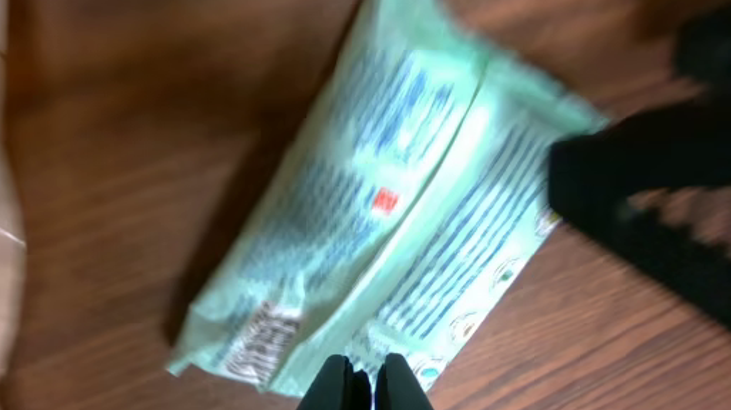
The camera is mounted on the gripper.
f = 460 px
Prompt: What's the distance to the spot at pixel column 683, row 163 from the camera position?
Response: 6.7 cm

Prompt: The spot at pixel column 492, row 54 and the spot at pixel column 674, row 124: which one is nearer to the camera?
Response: The spot at pixel column 674, row 124

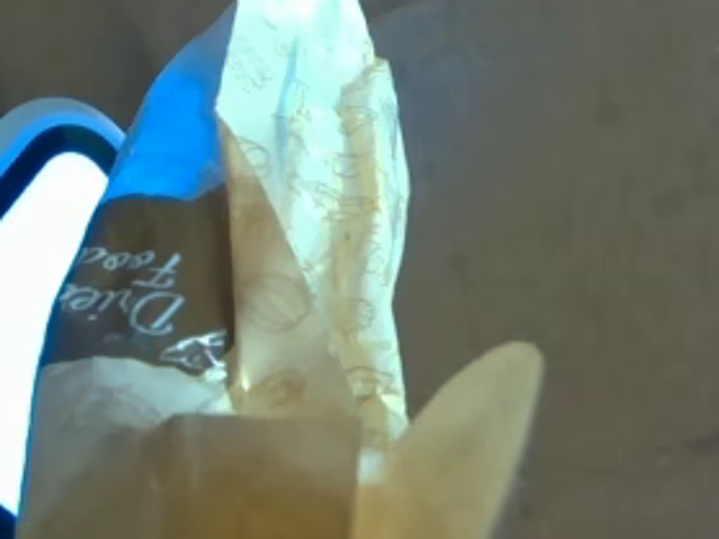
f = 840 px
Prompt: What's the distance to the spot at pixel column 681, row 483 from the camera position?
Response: 25.2 cm

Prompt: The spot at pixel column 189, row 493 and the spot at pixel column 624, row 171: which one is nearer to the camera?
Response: The spot at pixel column 189, row 493

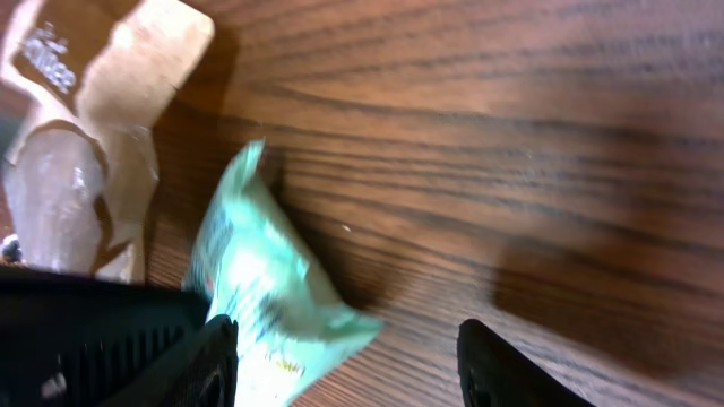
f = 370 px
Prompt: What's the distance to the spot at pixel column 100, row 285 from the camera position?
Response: 13.3 cm

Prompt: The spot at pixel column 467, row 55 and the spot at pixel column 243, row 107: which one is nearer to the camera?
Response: The spot at pixel column 467, row 55

